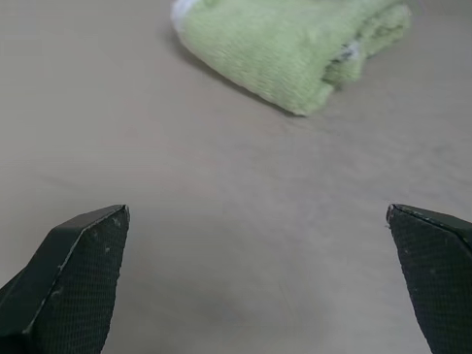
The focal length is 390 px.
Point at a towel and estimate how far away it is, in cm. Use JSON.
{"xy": [287, 25], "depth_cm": 22.7}
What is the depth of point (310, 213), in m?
0.190
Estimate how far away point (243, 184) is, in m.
0.198
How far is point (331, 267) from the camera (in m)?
0.170
